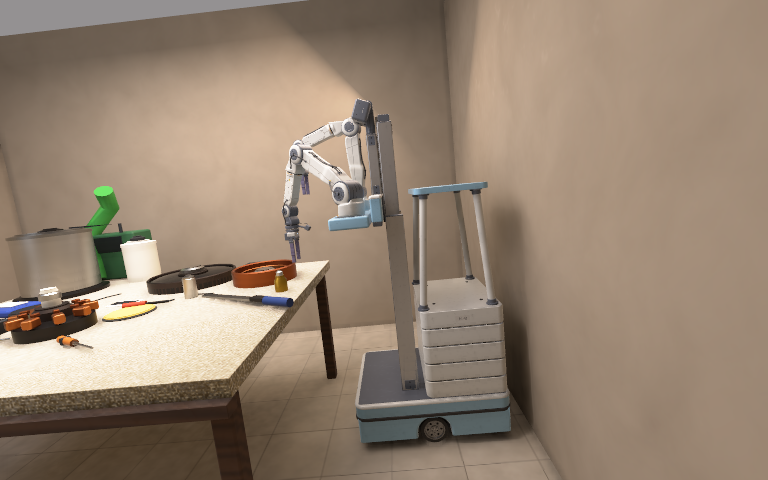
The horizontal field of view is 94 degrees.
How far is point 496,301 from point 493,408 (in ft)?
1.55

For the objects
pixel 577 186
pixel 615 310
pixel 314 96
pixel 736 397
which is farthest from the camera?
pixel 314 96

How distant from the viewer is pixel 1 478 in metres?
1.68

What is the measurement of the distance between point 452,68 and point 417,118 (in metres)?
0.44

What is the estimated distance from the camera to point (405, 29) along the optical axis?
9.154 feet

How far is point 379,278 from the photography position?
3.07 m

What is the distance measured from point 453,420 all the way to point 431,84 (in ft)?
7.82

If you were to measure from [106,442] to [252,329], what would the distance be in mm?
1457

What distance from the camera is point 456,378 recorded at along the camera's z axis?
1579mm

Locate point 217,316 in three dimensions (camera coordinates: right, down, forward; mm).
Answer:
(-621, 285, 1342)

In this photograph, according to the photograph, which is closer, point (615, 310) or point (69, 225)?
point (615, 310)

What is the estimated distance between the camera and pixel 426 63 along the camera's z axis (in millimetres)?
2822

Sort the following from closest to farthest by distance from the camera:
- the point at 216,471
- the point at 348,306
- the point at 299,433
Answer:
the point at 216,471 < the point at 299,433 < the point at 348,306

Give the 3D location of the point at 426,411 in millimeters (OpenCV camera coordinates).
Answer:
(187, 756, 1586)

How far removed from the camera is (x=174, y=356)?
1013 millimetres

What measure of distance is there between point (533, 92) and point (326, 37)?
6.853ft

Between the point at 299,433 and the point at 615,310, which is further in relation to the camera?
the point at 299,433

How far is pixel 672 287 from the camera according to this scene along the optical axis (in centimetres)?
72.5

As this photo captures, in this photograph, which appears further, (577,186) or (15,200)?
(15,200)

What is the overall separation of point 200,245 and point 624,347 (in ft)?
10.03

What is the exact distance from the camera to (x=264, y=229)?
302.7 cm

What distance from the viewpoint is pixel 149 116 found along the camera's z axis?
2.91 metres

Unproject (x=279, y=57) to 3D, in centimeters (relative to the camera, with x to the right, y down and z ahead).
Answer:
(-82.3, -143.7, 283.4)
